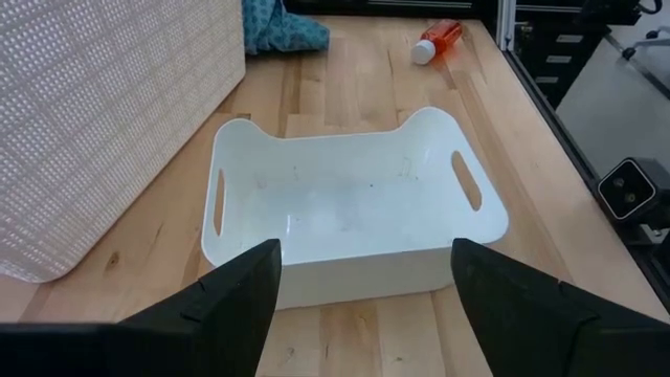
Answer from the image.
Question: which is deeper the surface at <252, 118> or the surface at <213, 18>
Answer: The surface at <252, 118>.

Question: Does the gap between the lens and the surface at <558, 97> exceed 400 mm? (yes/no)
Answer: Yes.

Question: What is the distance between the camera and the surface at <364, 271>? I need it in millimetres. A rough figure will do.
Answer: 217 mm.

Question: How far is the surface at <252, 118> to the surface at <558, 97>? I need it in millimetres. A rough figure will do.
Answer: 639 mm.

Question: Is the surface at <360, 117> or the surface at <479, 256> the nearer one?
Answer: The surface at <479, 256>.

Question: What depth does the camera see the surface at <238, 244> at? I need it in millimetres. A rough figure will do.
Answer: 286 mm.

